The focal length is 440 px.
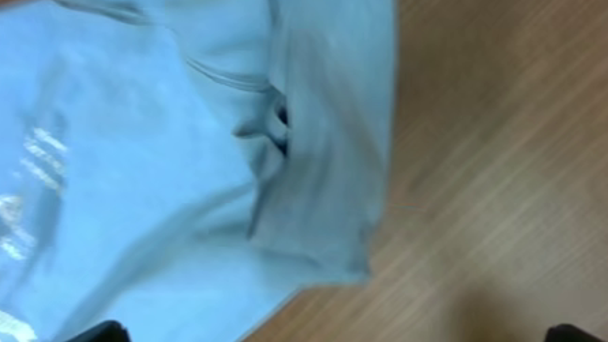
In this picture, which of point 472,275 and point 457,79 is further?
point 472,275

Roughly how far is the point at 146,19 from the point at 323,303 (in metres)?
0.184

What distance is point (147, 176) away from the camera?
9.89 inches

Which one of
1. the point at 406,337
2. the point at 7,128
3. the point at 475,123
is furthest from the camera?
the point at 406,337

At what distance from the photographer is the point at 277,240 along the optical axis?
194mm

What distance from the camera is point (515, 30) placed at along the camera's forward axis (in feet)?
0.687

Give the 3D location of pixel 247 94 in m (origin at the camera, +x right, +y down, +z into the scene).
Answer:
(-0.028, -0.039, 0.230)

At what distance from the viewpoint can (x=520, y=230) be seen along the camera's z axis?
242 millimetres

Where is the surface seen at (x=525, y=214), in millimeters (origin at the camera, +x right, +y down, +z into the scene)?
(125, 24, 239)

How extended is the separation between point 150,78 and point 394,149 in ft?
0.432

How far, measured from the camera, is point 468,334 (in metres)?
0.267

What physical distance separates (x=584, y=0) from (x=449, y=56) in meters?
0.067

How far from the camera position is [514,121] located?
0.223 meters

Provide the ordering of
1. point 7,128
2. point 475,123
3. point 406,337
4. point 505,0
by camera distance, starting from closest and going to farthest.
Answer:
point 505,0, point 475,123, point 7,128, point 406,337

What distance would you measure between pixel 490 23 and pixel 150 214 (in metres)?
0.208

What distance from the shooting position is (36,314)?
0.288m

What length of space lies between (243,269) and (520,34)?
0.637ft

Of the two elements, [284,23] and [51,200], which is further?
[51,200]

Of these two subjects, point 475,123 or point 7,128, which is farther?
point 7,128

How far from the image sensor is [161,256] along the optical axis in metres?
0.267

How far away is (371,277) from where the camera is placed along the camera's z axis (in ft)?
0.853

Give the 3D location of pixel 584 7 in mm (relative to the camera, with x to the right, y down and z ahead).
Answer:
(134, -78, 203)

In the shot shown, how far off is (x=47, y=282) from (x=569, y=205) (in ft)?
1.023
